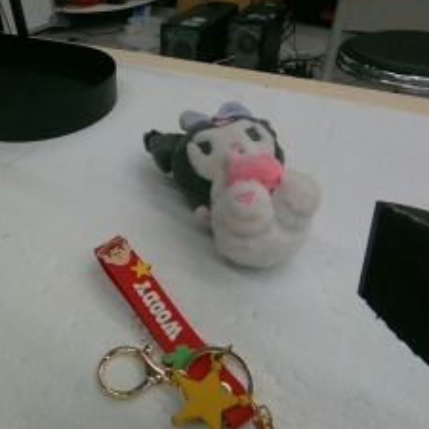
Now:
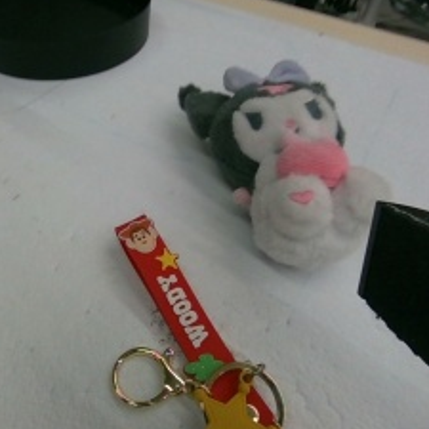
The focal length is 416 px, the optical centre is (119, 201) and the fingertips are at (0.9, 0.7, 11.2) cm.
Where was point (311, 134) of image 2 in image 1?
[252, 152]
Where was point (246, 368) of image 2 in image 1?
[216, 351]
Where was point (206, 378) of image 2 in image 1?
[183, 364]
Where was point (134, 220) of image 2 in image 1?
[110, 240]
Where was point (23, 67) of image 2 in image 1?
[8, 131]
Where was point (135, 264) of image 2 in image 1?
[113, 275]
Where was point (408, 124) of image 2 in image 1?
[347, 148]
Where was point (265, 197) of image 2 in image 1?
[219, 205]
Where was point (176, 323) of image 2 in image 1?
[153, 322]
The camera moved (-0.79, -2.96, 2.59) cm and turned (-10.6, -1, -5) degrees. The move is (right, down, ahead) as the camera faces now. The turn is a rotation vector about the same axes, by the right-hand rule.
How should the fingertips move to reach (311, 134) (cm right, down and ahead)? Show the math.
Same point in image 1: (252, 152)
Lens distortion: small
Without the rotation = (252, 152) rotated by (10.6, 1, 5) degrees = (273, 84)
Parallax in y = 84 - 134 = -50 px
Pixels from centre = 84 - 201 = -117 px
Depth = (focal length * move down - pixels from centre * move ahead) / parallax = (416 * (-2.96) - (-117) * 2.59) / (-50) = (-1231.36 - (-303.03)) / (-50) = -928.33 / (-50) = 18.6 cm
Right of the camera = (x - centre x) * depth / focal length = (311 - 119) * 18.6 / 416 = 8.6 cm
Down from the camera = (y - centre y) * depth / focal length = (134 - 201) * 18.6 / 416 = -3.0 cm
Offset = (right, down, depth) - fingertips = (8.6, -3.0, 18.6) - (0.9, 0.7, 11.2) = (7.7, -3.7, 7.4) cm
Between the fingers? no
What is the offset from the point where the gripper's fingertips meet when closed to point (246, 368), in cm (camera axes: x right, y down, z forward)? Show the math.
Same point in image 1: (216, 351)
Lens distortion: small
Without the rotation = (216, 351) rotated by (10.6, 1, 5) degrees = (209, 277)
Parallax in y = 277 - 368 = -91 px
Pixels from centre = 277 - 201 = 76 px
Depth = (focal length * move down - pixels from centre * move ahead) / parallax = (416 * (-2.96) - 76 * 2.59) / (-91) = (-1231.36 - 196.84) / (-91) = -1428.2 / (-91) = 15.7 cm
Right of the camera = (x - centre x) * depth / focal length = (246 - 119) * 15.7 / 416 = 4.8 cm
Down from the camera = (y - centre y) * depth / focal length = (368 - 201) * 15.7 / 416 = 6.3 cm
Offset = (right, down, depth) - fingertips = (4.8, 6.3, 15.7) - (0.9, 0.7, 11.2) = (3.9, 5.6, 4.5) cm
Between the fingers? no
